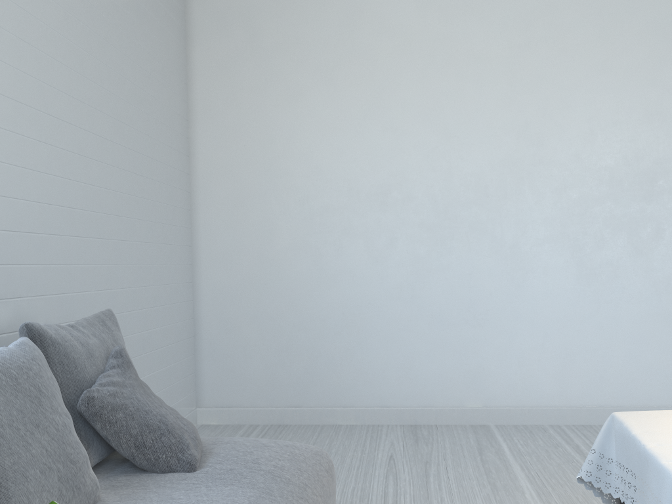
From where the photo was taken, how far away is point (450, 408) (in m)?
4.53

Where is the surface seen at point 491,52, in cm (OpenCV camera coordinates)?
(121, -163, 453)

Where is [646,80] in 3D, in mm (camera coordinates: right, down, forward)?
(2350, -1378, 4401)

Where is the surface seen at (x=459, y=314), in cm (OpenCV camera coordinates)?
(96, 40, 455)

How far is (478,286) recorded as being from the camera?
179 inches

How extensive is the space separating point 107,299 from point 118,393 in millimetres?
1371

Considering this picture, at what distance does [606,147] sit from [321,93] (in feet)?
7.34

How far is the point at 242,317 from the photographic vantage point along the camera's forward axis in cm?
474

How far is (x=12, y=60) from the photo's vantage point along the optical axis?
261 cm

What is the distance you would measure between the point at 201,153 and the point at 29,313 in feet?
7.90

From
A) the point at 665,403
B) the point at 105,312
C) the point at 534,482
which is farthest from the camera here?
the point at 665,403

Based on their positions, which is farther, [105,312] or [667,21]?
[667,21]

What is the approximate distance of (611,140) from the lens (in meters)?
4.43

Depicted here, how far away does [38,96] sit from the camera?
2.79 metres

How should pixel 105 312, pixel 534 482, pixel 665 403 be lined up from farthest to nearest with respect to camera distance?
pixel 665 403
pixel 534 482
pixel 105 312

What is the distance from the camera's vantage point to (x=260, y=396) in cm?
472

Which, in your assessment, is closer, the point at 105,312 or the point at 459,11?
the point at 105,312

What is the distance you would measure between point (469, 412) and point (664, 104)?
9.08 feet

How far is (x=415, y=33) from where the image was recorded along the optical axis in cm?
459

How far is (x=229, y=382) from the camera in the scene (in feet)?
15.6

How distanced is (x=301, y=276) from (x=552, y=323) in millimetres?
1989

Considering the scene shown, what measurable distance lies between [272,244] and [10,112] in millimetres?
2379
